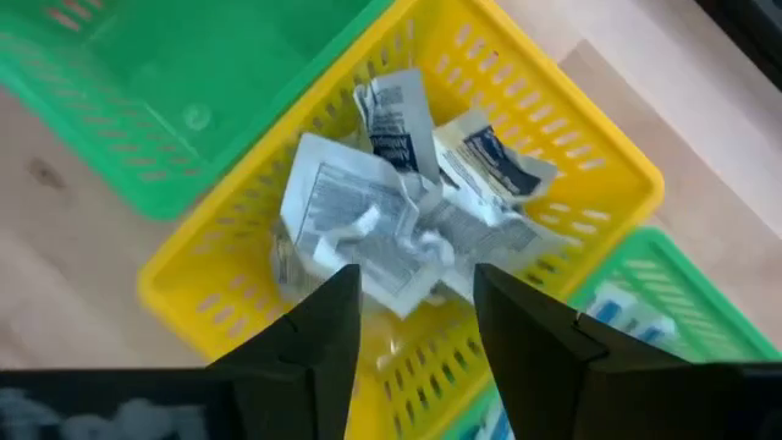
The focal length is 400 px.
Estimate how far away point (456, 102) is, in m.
0.187
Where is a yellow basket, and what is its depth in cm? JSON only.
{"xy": [208, 287], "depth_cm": 15.5}
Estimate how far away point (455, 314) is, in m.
0.192
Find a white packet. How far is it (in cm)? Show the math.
Position in the image: (392, 103)
Opposite edges: (385, 76), (409, 171)
Apparent size = √((409 - 385)² + (171 - 76)²) = 98 px
Real size ≈ 3.7 cm
Depth = focal length × real size / apparent size = 400 × 3.7 / 98 = 15.1 cm
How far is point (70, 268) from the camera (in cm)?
19.2
